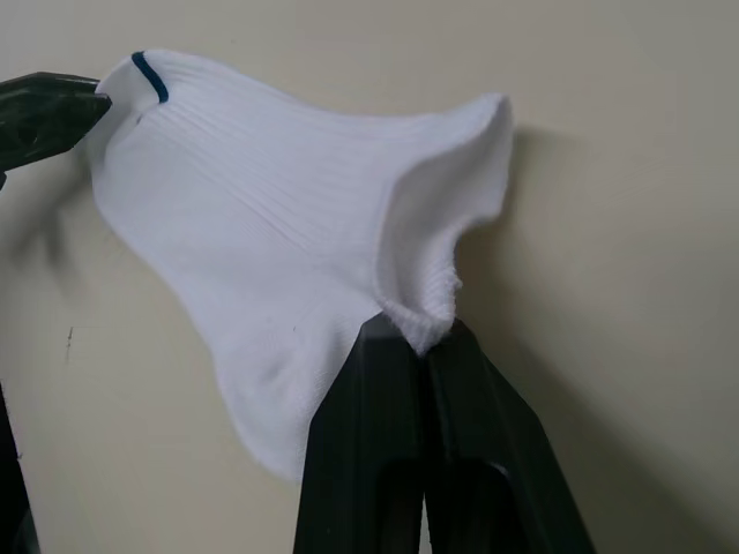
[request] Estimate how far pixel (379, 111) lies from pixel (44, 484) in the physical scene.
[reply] 176 millimetres
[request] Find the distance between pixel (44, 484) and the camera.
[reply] 163 millimetres
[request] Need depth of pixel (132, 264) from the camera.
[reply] 181 millimetres
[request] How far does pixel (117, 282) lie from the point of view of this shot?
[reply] 182 millimetres
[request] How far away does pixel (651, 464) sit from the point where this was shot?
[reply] 78 millimetres
